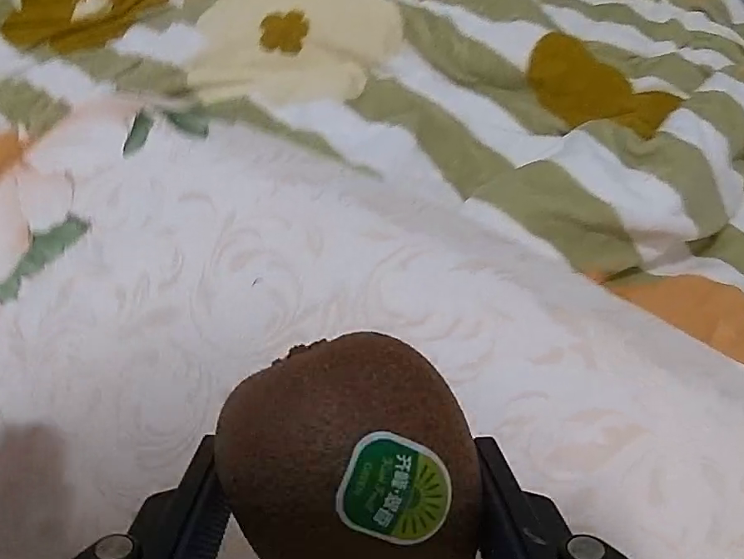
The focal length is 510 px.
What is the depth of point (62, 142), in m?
0.28
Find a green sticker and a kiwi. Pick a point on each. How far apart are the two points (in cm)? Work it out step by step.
Green sticker: pixel (393, 487), depth ≈ 8.4 cm
Kiwi: pixel (349, 506), depth ≈ 8.4 cm
Gap across the image ≈ 0.8 cm
Depth gap = 8.4 − 8.4 = 0.0 cm
Total distance = √(gap across the image² + depth gap²) = √(0.8² + 0.0²) = 0.8 cm
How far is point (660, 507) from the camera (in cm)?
15.8
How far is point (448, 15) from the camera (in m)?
0.54
